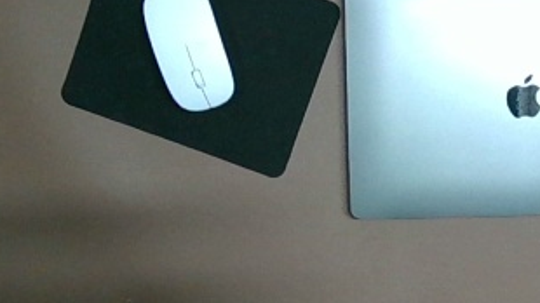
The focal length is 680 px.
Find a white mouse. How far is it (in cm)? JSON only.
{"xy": [182, 26], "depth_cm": 56.4}
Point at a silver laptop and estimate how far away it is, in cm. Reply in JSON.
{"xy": [511, 93], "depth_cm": 58.6}
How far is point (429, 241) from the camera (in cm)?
60.8
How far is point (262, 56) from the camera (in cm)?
58.8
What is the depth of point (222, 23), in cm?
58.4
